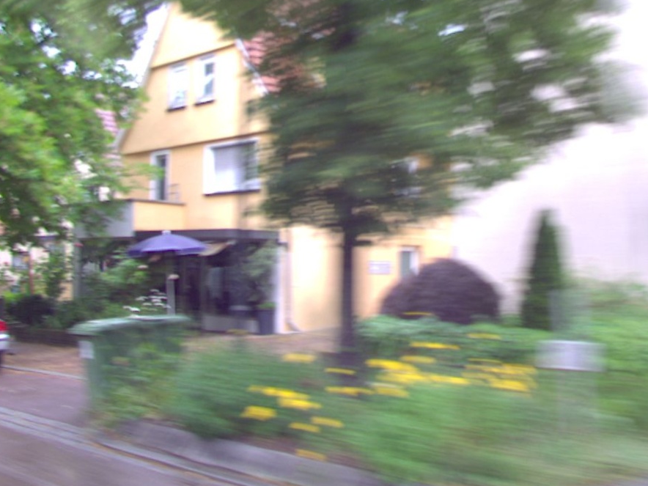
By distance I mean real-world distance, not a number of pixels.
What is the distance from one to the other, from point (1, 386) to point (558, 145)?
890 cm

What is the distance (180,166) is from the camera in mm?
22000

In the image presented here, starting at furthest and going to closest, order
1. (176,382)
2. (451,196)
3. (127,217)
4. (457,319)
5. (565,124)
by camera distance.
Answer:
(127,217) > (457,319) > (565,124) > (176,382) > (451,196)

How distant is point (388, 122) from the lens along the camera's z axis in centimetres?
645

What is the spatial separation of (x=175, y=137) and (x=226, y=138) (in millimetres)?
2341

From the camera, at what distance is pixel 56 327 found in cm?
1895

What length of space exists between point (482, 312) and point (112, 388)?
5.31m

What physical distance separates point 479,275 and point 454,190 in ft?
17.3

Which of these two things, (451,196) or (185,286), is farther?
(185,286)

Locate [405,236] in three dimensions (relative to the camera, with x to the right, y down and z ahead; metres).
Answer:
(0.67, -0.05, 5.92)

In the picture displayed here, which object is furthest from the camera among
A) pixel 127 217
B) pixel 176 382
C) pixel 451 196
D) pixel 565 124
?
pixel 127 217

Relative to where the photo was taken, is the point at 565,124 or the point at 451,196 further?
the point at 565,124

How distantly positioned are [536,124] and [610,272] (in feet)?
15.0

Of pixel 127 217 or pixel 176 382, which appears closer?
pixel 176 382

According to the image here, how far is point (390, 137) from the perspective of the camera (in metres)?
6.19

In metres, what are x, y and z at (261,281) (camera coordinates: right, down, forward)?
(-1.51, 0.93, 18.24)

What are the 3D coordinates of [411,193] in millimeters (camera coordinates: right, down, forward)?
(749, -407, 6152)

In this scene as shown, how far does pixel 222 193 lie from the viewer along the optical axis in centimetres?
2032

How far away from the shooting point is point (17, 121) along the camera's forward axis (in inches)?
563

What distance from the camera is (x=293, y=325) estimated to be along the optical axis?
734 inches

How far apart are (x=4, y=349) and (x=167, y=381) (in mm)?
6094

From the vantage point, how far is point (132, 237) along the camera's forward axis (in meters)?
20.6

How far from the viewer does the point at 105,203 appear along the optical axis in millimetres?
21510
